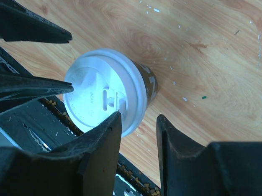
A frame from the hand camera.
Input: Where does the cup located at (104,96) sit laterally compared with the fingertips? Use a full sentence.
Output: The left/right gap between the gripper fingers and the cup located at (104,96) measures 0.031m to the left.
Input: How far must I push the gripper forward so the fingertips line up with the cup located at (104,96)? Use a full sentence.
Output: Measured along the approach axis, the fingertips are short of the cup located at (104,96) by 0.020m.
